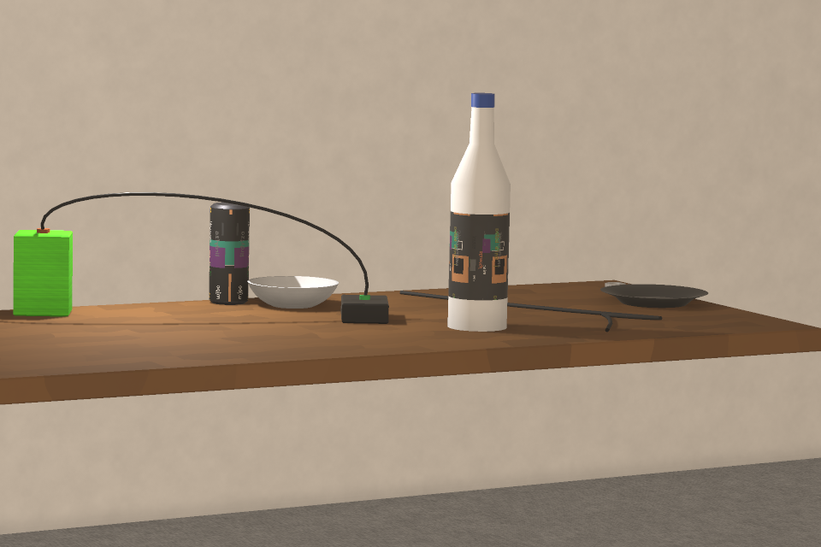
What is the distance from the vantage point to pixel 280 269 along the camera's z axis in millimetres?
6336

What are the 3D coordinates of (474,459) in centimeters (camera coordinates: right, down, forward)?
(14.8, 43.2, 664.8)

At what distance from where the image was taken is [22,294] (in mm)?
3691

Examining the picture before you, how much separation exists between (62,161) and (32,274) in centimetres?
238.6

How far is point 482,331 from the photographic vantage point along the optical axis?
143.75 inches

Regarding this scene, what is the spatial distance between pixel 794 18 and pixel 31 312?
11.858 ft

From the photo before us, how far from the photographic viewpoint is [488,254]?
143.30 inches

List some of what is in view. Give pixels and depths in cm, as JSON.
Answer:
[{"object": "plate", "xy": [653, 295], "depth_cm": 399.3}, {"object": "bottle", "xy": [479, 229], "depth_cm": 363.4}]

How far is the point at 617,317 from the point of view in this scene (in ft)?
12.466

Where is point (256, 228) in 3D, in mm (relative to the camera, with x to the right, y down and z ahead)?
(-339, -99, 6294)

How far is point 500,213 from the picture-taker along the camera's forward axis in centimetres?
364.2

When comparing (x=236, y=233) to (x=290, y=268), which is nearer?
(x=236, y=233)

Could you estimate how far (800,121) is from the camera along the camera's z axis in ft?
22.948

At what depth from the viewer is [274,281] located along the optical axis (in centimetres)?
389.1

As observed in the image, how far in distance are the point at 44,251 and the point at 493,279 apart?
22.75 inches

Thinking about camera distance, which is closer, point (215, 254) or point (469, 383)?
point (215, 254)

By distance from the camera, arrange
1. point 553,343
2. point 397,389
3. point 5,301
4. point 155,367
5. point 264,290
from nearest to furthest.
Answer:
point 155,367, point 553,343, point 264,290, point 5,301, point 397,389

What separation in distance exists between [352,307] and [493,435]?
300.3 cm
